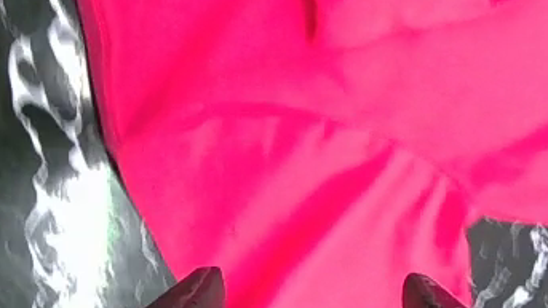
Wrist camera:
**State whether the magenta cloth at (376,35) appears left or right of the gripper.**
right

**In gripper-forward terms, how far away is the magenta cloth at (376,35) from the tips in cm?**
16.4 cm

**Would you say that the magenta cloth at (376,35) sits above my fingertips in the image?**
yes

